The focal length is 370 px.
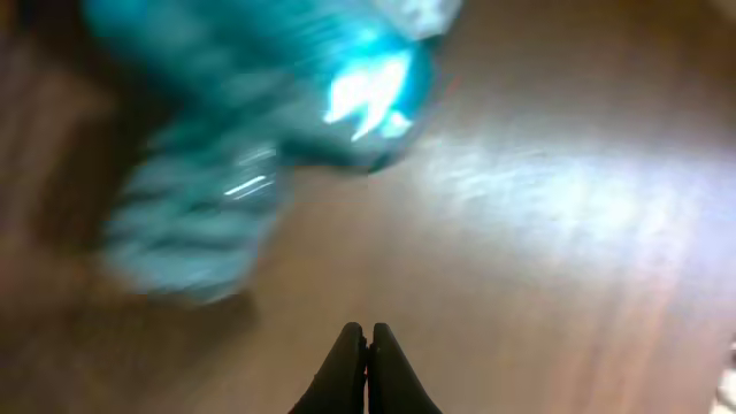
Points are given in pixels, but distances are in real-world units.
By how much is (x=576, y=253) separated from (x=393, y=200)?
0.10m

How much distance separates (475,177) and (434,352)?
0.235 ft

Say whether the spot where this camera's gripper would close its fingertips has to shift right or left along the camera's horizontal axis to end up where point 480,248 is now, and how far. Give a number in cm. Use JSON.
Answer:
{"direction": "right", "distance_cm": 4.7}

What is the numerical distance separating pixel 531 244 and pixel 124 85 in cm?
15.7

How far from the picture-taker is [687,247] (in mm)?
208

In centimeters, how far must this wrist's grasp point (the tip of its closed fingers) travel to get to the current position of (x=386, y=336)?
1.5

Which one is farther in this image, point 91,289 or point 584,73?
point 584,73

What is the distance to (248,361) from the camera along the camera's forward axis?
4.73 inches

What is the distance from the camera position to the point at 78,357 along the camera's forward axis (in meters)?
0.10

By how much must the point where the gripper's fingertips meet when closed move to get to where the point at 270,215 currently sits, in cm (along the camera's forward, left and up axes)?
(2.1, 2.9, 3.2)

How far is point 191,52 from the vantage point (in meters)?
0.09

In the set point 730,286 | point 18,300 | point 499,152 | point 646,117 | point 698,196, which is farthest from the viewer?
point 730,286

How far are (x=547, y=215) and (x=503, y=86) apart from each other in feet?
0.20

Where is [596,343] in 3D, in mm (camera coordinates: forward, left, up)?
(189, -118, -70)

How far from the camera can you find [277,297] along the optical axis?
121 millimetres

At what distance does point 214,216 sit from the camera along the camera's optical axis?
0.351ft

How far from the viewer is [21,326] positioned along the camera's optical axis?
0.10 metres

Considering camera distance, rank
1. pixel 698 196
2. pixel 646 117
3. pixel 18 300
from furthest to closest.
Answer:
pixel 698 196 → pixel 646 117 → pixel 18 300

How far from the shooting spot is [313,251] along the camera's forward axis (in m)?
0.12

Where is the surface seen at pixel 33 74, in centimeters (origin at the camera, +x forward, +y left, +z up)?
(8.9, 8.0, 3.2)

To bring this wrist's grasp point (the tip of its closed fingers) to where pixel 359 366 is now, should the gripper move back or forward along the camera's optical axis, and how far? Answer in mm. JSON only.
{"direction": "back", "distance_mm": 19}

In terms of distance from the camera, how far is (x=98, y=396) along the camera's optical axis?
10.5 cm

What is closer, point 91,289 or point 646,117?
point 91,289

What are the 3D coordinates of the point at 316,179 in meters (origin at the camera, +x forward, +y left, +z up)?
(0.121, 0.015, 0.008)

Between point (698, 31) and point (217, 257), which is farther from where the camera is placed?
point (698, 31)

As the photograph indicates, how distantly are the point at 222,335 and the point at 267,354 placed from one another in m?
0.02
